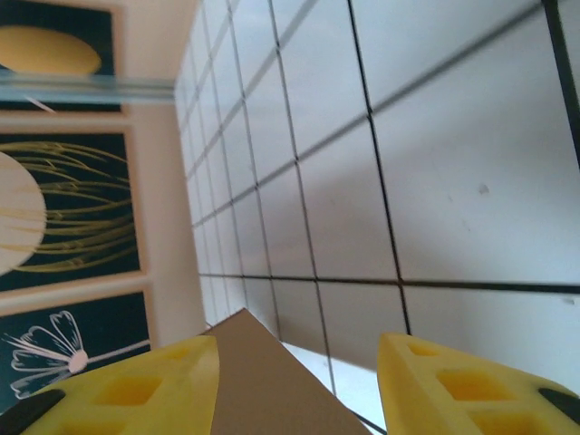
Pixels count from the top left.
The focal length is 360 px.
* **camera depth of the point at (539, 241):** 13.3 centimetres
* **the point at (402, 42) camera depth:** 18.2 centimetres
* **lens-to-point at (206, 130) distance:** 55.7 centimetres
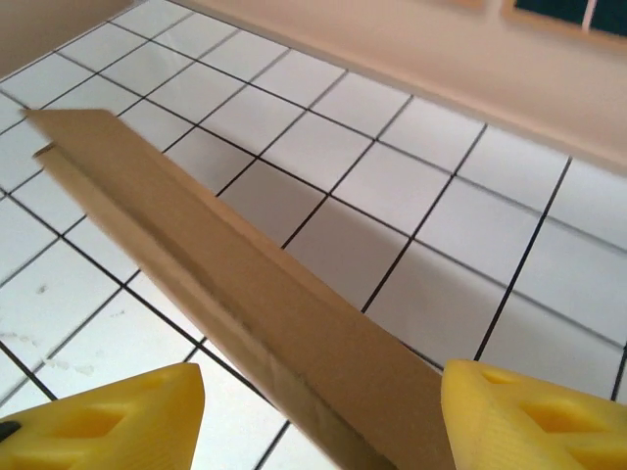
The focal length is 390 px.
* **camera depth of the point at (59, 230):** 40.1 centimetres
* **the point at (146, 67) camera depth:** 55.4 centimetres
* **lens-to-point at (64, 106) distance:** 51.1 centimetres
